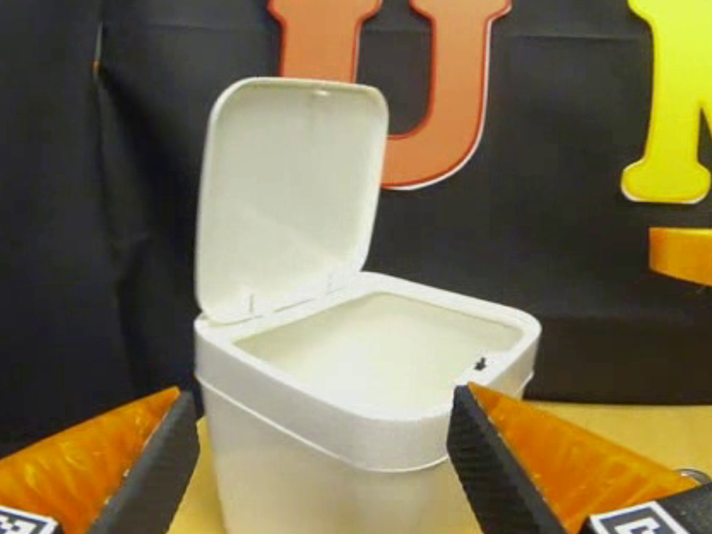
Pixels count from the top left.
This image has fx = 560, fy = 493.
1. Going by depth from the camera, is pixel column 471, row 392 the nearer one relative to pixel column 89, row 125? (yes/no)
Yes
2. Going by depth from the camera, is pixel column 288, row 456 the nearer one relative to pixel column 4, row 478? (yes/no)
No
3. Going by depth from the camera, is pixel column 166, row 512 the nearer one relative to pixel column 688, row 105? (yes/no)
Yes
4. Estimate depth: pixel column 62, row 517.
8.4 cm
